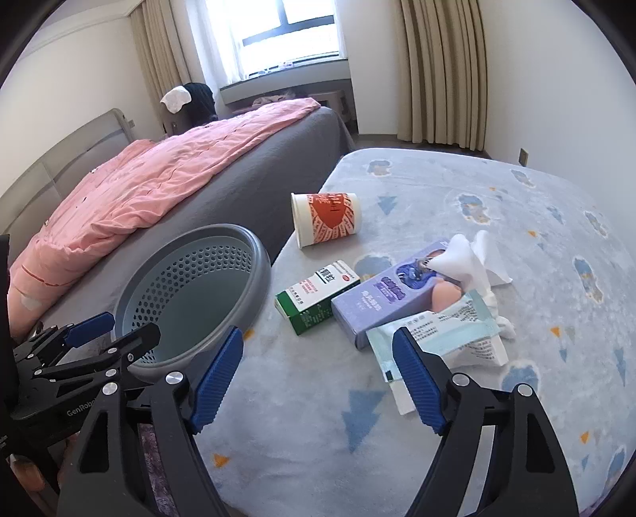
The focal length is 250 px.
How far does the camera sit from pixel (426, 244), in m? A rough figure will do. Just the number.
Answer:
0.29
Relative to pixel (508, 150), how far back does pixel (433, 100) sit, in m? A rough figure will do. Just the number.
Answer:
0.34
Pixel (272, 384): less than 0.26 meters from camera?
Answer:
yes
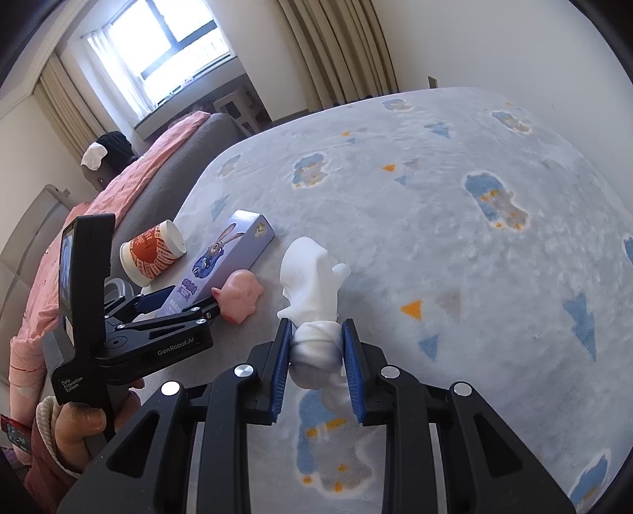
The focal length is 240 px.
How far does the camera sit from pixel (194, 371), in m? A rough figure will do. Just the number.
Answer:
0.19
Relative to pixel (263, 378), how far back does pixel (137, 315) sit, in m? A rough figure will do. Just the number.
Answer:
0.11
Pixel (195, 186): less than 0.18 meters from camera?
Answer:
no
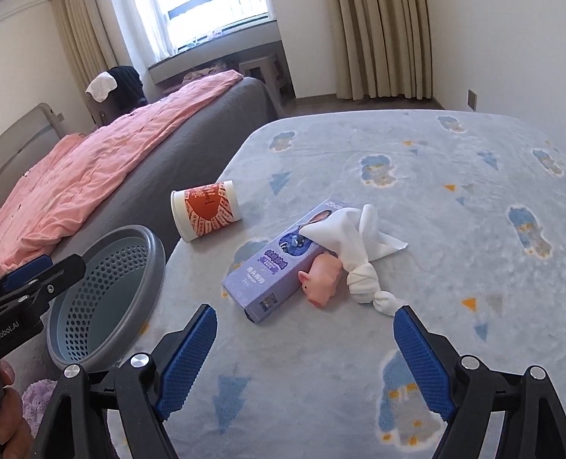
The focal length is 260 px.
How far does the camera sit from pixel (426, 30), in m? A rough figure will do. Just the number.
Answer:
1.17
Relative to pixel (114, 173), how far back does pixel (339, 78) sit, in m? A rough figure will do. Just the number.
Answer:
1.08
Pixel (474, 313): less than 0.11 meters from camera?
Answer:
no
